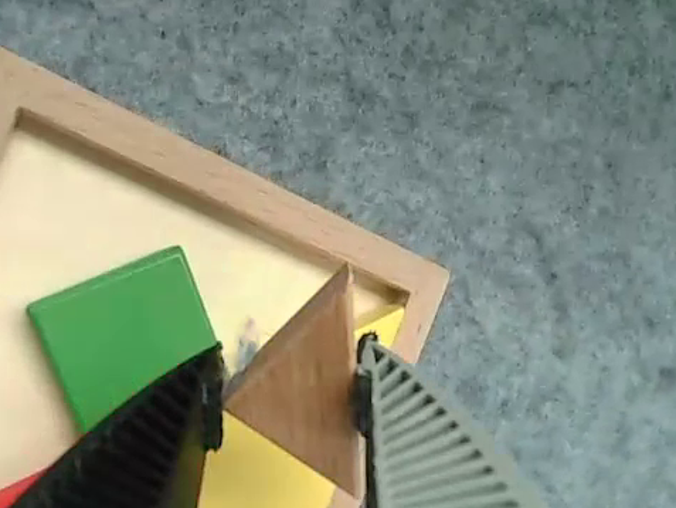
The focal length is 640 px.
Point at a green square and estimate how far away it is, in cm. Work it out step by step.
Location: (121, 328)
Edges: (54, 369), (202, 303)
Size in the image = sqrt((202 - 54)**2 + (369 - 303)**2) = 162 px
Actual size ~ 3.4 cm
Depth = focal length * actual size / size in the image = 640 * 3.4 / 162 = 13.4 cm
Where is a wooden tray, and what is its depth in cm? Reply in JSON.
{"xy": [51, 186], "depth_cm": 14.1}
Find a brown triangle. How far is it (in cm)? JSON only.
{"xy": [291, 393], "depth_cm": 11.5}
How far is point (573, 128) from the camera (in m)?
0.190
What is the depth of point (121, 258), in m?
0.146
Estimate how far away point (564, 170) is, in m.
0.190
